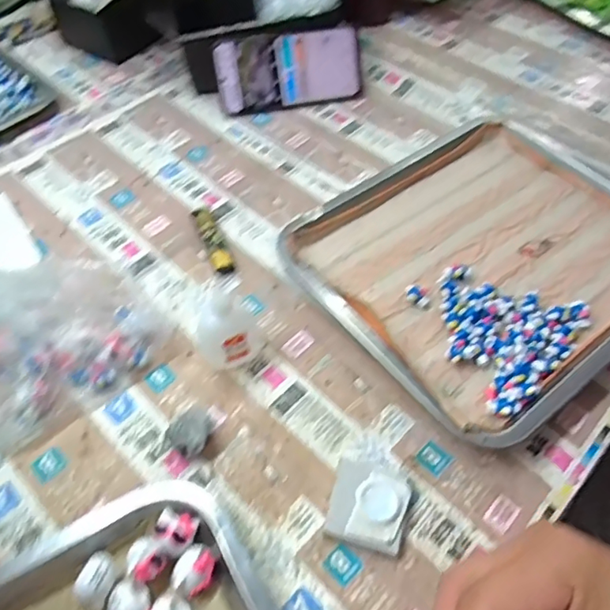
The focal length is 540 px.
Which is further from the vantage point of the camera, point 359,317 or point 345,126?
point 345,126

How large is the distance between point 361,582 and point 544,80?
563 mm

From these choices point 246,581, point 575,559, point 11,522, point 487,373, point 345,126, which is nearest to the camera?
point 575,559

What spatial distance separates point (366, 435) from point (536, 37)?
53.8cm

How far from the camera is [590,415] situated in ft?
1.320

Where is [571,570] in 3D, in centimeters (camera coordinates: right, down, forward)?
(10.5, 10.4, 21.3)

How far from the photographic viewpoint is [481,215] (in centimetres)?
52.7

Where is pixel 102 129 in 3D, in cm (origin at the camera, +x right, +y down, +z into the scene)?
(-22.4, -19.5, 59.7)

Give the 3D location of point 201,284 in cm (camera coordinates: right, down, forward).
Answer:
(-9.0, -1.8, 46.8)

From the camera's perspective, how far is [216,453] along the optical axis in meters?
0.385

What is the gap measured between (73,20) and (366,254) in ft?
1.549

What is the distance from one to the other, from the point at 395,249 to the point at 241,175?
18.1cm

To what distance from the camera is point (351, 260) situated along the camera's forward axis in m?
0.478

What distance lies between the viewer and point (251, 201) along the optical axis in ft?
1.746

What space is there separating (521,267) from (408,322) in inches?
4.85

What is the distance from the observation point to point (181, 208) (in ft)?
1.718

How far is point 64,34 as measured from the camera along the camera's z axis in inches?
26.83

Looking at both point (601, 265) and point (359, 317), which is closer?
point (359, 317)

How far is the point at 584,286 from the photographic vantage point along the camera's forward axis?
470 mm

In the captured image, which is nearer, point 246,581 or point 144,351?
point 246,581

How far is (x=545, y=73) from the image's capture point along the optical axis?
618 mm

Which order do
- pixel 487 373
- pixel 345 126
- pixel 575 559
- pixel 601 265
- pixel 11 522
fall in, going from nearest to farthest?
1. pixel 575 559
2. pixel 11 522
3. pixel 487 373
4. pixel 601 265
5. pixel 345 126

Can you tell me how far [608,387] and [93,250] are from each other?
1.477 ft
